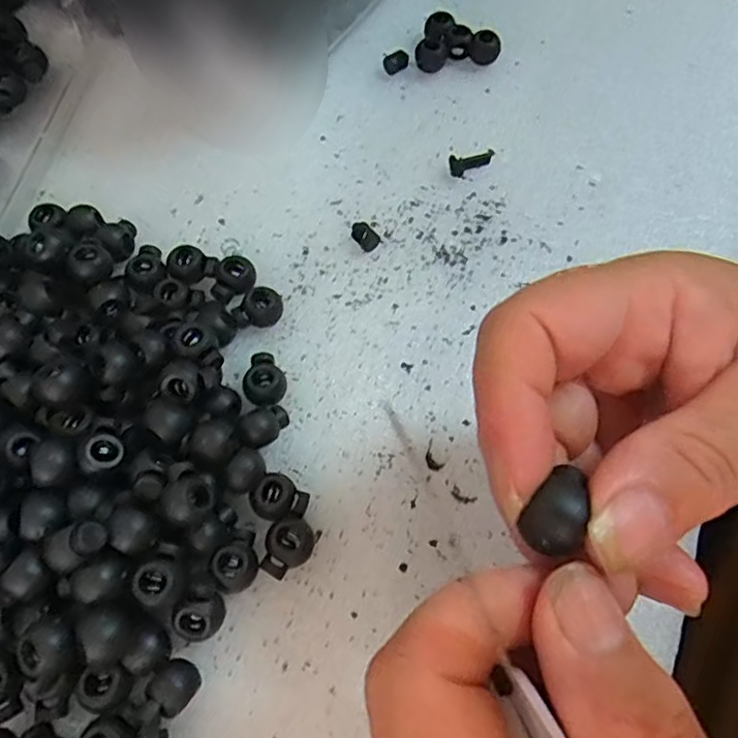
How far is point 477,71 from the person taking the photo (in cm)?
30.6

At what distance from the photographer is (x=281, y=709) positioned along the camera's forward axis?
18.9cm

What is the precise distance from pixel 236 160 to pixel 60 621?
0.650 feet

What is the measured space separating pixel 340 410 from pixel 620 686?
0.463 feet

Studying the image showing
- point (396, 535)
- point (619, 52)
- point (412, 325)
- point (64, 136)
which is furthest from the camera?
point (619, 52)

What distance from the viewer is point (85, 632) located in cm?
17.2

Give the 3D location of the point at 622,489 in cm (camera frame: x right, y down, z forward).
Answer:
(5.0, 2.4, 12.2)

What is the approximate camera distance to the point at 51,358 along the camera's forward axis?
213mm

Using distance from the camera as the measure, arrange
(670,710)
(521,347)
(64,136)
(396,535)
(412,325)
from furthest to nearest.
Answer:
(64,136) > (412,325) > (396,535) > (521,347) > (670,710)

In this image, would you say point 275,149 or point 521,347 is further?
point 275,149

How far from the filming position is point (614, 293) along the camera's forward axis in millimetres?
135

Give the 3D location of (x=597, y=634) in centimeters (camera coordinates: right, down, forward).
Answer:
(4.2, 4.9, 11.4)

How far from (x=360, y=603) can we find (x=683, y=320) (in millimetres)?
132

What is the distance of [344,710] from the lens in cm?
18.8

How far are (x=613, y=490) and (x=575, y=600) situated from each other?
0.074 feet

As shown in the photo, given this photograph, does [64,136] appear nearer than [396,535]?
No

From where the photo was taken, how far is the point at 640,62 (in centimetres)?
30.9

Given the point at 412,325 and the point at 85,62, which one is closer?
the point at 412,325

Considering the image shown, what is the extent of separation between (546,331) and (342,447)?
11.1cm

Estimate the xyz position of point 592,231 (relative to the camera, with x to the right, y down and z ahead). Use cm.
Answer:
(9.7, -6.0, 26.8)

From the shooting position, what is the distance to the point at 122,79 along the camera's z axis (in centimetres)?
29.1

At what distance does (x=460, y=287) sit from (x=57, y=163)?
0.612ft

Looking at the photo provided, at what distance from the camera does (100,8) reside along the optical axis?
0.292 metres
